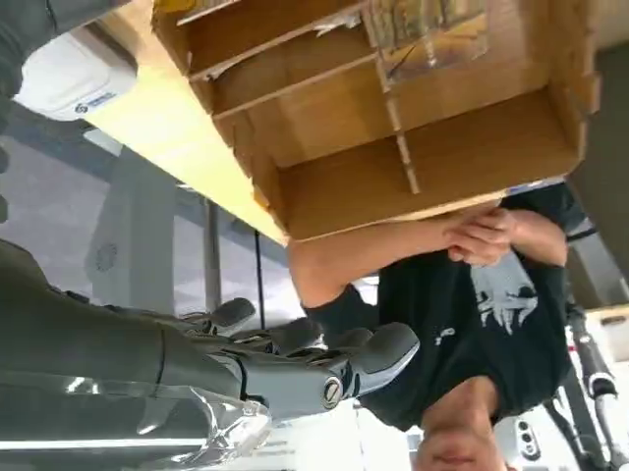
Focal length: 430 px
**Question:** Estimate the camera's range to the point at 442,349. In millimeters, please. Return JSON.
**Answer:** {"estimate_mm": 809}

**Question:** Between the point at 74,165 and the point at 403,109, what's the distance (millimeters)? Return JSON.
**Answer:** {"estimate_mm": 1712}

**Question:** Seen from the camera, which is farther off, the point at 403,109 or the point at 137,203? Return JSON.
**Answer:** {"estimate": "point at 137,203"}

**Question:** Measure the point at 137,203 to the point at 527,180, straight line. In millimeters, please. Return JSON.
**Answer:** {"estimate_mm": 1215}

